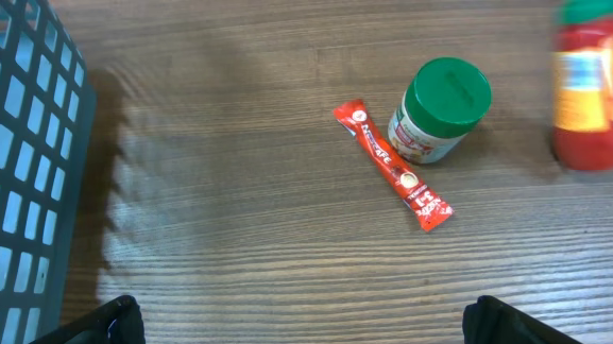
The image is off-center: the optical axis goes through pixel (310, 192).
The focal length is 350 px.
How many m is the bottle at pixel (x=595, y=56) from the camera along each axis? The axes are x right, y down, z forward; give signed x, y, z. (0.242, -0.115, 0.288)
